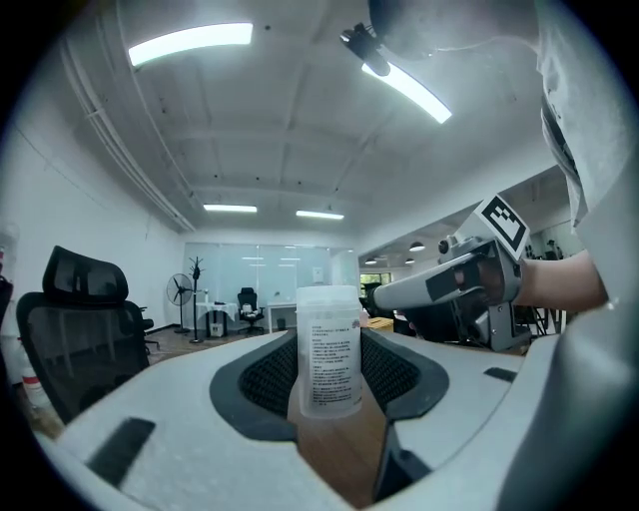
camera proximity the spot at pixel (415,169) vs the spot at pixel (212,268): The spot at pixel (415,169).
the spot at pixel (328,257) z-depth: 15.7 feet.
range to the spot at pixel (246,322): 11.3 feet.
